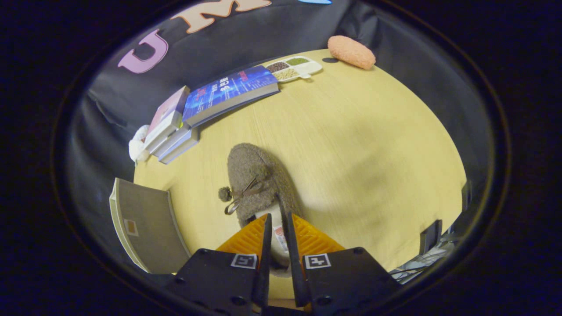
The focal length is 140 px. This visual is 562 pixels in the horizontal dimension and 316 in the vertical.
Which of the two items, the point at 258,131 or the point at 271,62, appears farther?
the point at 271,62

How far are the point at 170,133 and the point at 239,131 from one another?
0.655ft

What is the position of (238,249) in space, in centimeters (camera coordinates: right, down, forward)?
(-3.2, 6.8, 8.0)

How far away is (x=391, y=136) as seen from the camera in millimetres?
232

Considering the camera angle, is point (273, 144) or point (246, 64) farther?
point (246, 64)

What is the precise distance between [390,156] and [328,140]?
5.15 inches

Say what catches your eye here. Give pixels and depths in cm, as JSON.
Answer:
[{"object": "fuzzy grey-brown shoe", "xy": [257, 177], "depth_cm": 18.4}, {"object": "white divided tray", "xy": [293, 68], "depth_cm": 35.5}, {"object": "larger blue-covered book", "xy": [230, 94], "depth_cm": 30.5}, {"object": "pompom", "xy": [225, 193], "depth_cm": 19.1}, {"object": "yellow wooden worktop", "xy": [360, 145], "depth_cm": 24.3}]

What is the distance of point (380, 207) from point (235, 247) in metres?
0.230

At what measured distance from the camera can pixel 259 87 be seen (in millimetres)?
307

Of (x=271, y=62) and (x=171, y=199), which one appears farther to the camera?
(x=271, y=62)

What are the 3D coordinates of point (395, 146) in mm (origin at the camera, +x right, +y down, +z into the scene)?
(220, -39, 224)

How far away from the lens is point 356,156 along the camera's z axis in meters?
0.239

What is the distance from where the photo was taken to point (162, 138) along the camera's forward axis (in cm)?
28.2

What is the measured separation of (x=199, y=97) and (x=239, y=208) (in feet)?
1.232

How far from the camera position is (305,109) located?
0.298 meters

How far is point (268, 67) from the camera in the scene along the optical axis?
0.392 m

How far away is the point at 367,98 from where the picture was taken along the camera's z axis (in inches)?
10.82

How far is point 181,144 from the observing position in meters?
0.320
